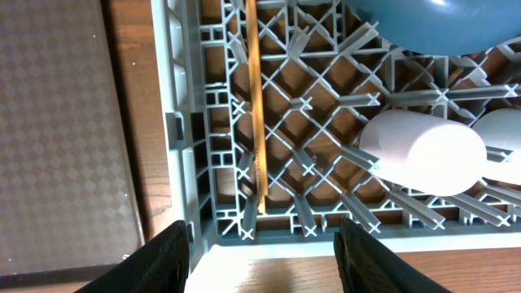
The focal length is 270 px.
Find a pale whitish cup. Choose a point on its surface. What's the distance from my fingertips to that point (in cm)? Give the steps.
Where the fingertips would meet: at (257, 242), depth ≈ 9.5 cm
Pale whitish cup: at (429, 150), depth ≈ 19.4 cm
Forward = object depth − fingertip depth = 19.4 − 9.5 = 9.9 cm
Right of the fingertips ≈ 12.7 cm
Down from the fingertips ≈ -3.1 cm
Total distance = √(forward² + right² + down²) = √(9.9² + 12.7² + (-3.1)²) = 16.4 cm
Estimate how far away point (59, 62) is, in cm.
29.7
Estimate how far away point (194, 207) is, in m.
0.244
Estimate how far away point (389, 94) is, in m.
0.278
